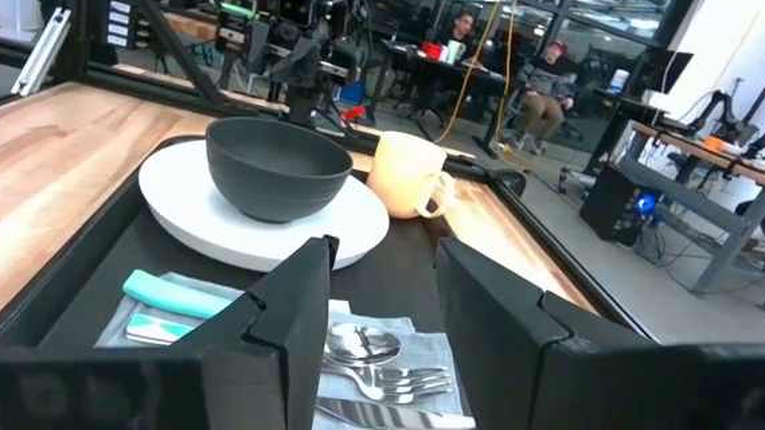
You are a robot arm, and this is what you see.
Q: Camera frame question: should the TCP go up or down to point at the spoon?
A: Per the wrist feed, pointing the jaws at the spoon needs a move down.
Q: Along the tool's up/down axis, how far is the plain teal handle at (x=163, y=294) from the gripper's pointing line? Use millimeters.
A: In the gripper's frame, the plain teal handle at (x=163, y=294) sits relative to its pointing line, up or down, at 116 mm down.
Q: Say whether the arm needs to shift left or right to align with the plain teal handle at (x=163, y=294).
A: Relative to the end effector, the plain teal handle at (x=163, y=294) falls on the left.
Q: What does the arm have to do, in the gripper's frame, to bring its fingertips to the fork at (x=399, y=390)? Use millimeters.
A: The fingertips will meet the fork at (x=399, y=390) after a gripper-frame move of 23 mm right, 177 mm down and 135 mm forward.
Q: What's the range from the camera to the plain teal handle at (x=163, y=294)? Use millimeters.
A: The depth of the plain teal handle at (x=163, y=294) is 297 mm.
